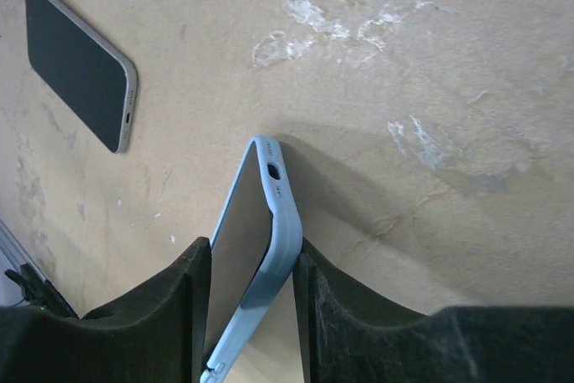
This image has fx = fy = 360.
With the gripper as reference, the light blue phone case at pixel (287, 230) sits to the right.
